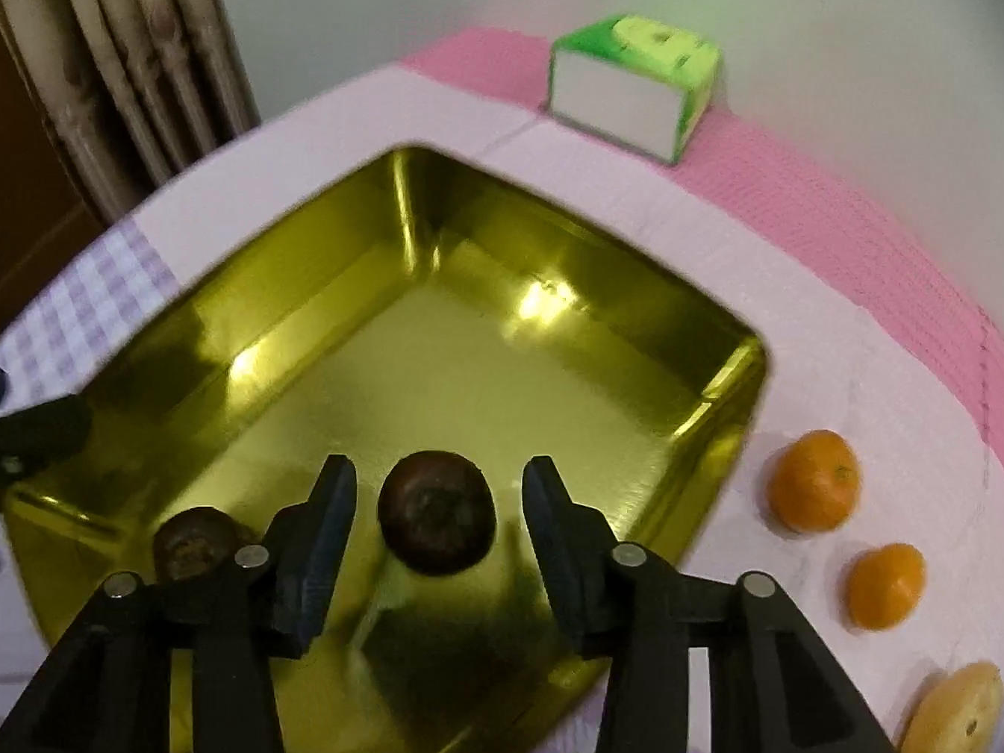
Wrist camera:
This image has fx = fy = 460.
If I flick the yellow fruit near (815, 478) sideways toward whichever left-or-right border of the image is closest, does it go left or right? Return JSON. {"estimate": "right"}
Would sliding the dark brown round fruit near (434, 498) rightward in the image start closing the horizontal gap to the yellow fruit near (815, 478)? Return JSON. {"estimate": "yes"}
